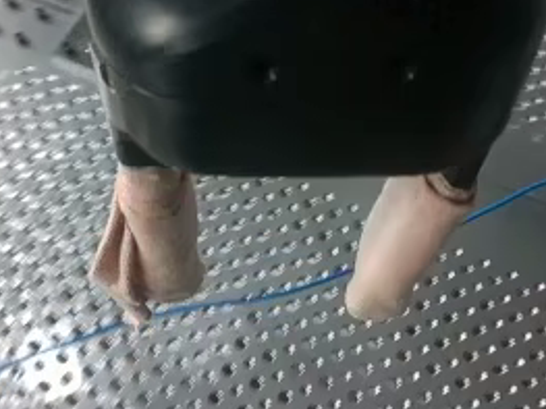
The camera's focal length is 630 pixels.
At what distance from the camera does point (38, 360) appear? 39.8 cm
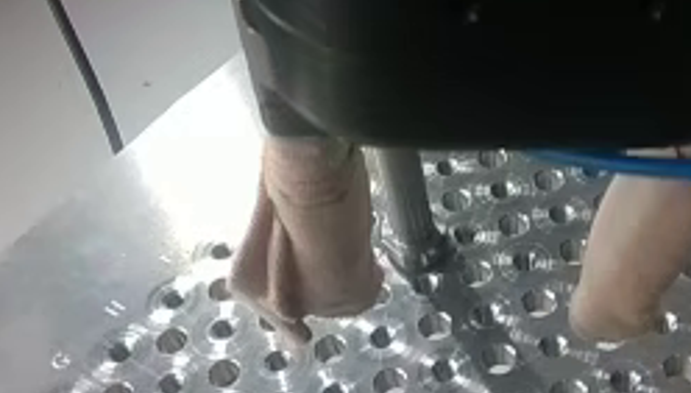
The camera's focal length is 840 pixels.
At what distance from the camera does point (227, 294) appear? 24.3 cm
